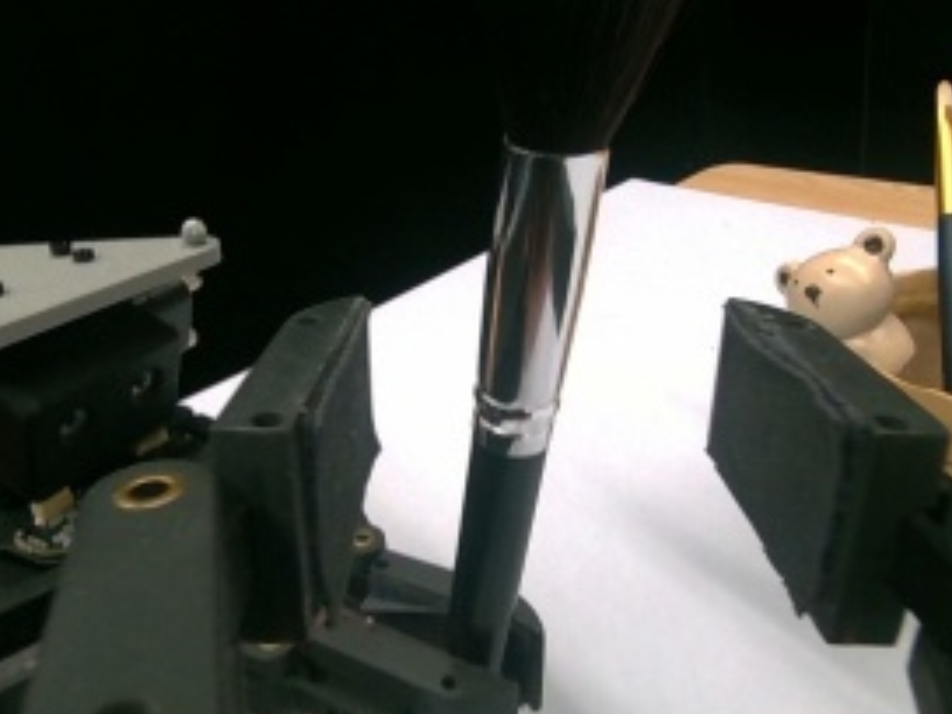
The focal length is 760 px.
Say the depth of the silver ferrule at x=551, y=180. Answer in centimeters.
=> About 9.4 centimeters.
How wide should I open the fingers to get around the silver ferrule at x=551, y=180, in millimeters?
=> About 12 millimeters.
